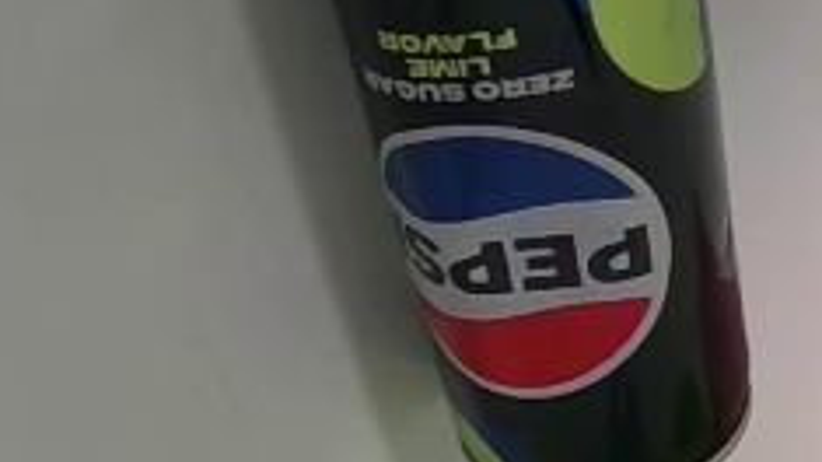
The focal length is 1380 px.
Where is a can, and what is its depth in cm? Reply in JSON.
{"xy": [522, 15], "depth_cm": 17.2}
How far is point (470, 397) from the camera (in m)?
0.21
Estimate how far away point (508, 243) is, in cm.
19.2
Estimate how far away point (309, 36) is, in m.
0.20
